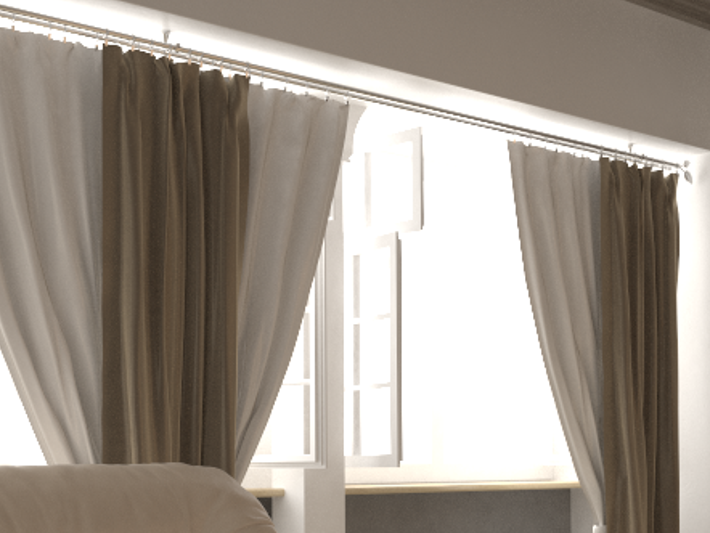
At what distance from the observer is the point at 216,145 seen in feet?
15.7

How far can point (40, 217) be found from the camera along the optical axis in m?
4.46

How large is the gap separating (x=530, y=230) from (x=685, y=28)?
4.31ft

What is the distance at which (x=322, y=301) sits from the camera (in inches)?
209

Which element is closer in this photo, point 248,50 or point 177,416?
point 177,416

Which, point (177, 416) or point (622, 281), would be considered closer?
point (177, 416)

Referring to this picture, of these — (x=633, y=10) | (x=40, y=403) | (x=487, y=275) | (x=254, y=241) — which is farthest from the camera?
(x=487, y=275)

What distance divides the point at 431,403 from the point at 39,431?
250 cm

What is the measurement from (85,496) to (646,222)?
11.1 feet

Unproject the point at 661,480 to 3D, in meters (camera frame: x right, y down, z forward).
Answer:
(1.34, 0.94, 6.13)

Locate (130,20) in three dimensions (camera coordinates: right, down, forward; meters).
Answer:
(-0.70, -0.77, 4.68)

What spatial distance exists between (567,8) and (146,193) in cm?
213

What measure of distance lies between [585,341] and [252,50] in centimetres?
196

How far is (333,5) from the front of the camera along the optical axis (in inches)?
199

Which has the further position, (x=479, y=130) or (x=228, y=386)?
(x=479, y=130)

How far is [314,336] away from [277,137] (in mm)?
746

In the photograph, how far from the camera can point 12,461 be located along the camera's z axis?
518 cm

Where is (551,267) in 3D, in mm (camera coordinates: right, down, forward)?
(817, 2, 5897)

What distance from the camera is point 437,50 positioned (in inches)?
211

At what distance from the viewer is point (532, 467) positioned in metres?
6.91

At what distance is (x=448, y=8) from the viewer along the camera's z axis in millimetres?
5413

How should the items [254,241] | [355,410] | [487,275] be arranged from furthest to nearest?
[487,275]
[355,410]
[254,241]

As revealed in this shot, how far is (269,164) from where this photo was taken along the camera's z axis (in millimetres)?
5049
